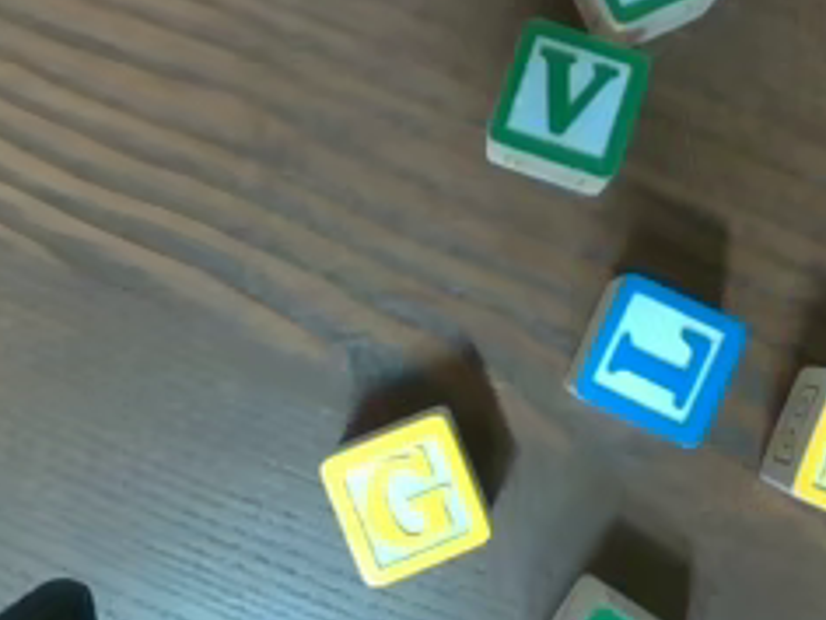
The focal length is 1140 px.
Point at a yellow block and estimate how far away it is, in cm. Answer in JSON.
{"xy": [400, 474], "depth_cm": 25.0}
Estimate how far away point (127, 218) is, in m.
0.285
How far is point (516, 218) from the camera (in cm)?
28.5
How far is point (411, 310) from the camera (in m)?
0.283
